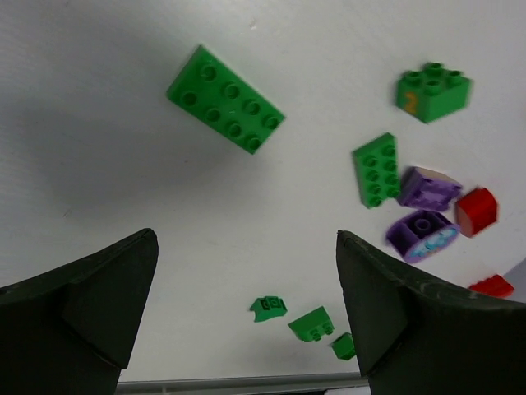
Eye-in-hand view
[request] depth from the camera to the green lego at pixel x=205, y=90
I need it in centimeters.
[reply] It's roughly 16.9 centimeters from the lens.
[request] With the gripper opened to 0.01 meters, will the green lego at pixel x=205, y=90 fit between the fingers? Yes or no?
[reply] No
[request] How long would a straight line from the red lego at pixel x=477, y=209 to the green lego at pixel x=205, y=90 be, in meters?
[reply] Around 0.312 meters.
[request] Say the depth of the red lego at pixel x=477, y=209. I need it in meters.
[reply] It's 0.332 meters away.
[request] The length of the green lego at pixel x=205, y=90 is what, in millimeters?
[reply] Roughly 64 millimeters at its longest.
